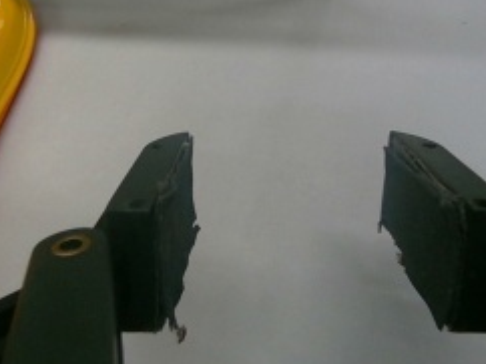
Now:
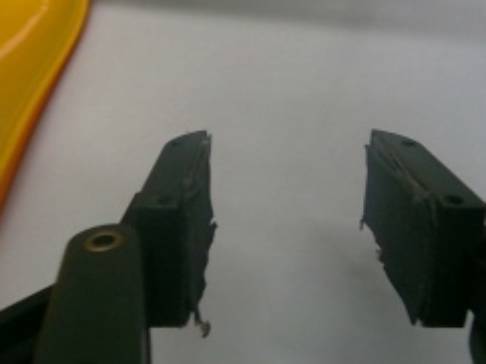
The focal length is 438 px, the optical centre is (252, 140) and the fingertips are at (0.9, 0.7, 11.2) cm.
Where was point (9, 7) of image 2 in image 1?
out of view
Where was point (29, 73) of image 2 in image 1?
out of view
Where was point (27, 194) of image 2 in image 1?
out of view
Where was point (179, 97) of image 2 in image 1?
[133, 126]
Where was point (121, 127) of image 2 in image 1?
[74, 161]
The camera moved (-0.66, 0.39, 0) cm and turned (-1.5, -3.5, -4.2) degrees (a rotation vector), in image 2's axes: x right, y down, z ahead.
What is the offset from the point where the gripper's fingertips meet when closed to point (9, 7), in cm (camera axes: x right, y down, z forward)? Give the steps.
In image 1: out of view, so can't triangulate
Estimated depth: about 18.1 cm
Right of the camera = (x - centre x) * depth / focal length = (9 - 252) * 18.1 / 438 = -10.0 cm
Down from the camera = (y - centre y) * depth / focal length = (7 - 140) * 18.1 / 438 = -5.5 cm
From the fingertips = (right, down, depth) - fingertips = (-10.0, -5.5, 18.1) - (0.9, 0.7, 11.2) = (-10.9, -6.2, 6.9) cm
If I closed now, would that point be between the fingertips? no
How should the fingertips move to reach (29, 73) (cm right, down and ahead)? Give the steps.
In image 1: out of view, so can't triangulate
Estimated depth: about 17.4 cm
Right of the camera = (x - centre x) * depth / focal length = (29 - 252) * 17.4 / 438 = -8.9 cm
Down from the camera = (y - centre y) * depth / focal length = (73 - 140) * 17.4 / 438 = -2.7 cm
From the fingertips = (right, down, depth) - fingertips = (-8.9, -2.7, 17.4) - (0.9, 0.7, 11.2) = (-9.8, -3.4, 6.2) cm
If I closed now, would that point be between the fingertips? no
